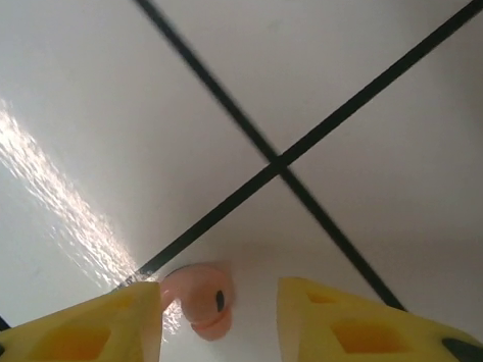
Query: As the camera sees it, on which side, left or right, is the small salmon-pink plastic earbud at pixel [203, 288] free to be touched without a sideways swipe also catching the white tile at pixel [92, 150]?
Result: right
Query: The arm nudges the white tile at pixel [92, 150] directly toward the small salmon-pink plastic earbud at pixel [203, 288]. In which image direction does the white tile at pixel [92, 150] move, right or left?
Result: right
